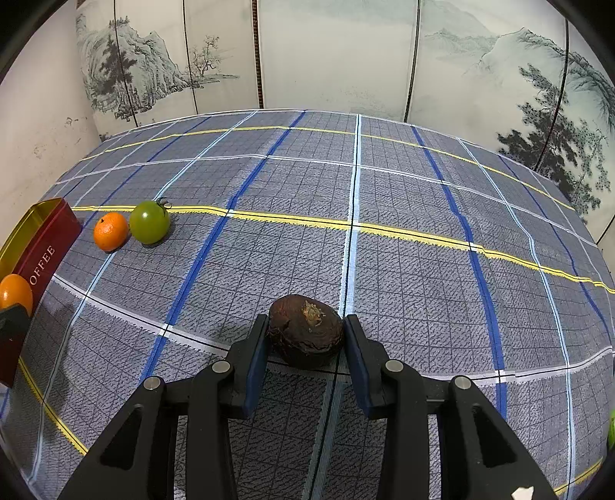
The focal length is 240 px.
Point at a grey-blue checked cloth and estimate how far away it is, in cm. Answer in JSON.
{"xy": [383, 230], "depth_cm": 17.6}
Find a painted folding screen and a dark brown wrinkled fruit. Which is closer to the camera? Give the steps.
Painted folding screen: at (326, 58), depth ≈ 52.7 cm
Dark brown wrinkled fruit: at (305, 331), depth ≈ 10.1 cm
Depths: 10.1 < 52.7
Closer: dark brown wrinkled fruit
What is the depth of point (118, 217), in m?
0.16
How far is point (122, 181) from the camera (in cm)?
25.6
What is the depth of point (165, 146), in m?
0.32
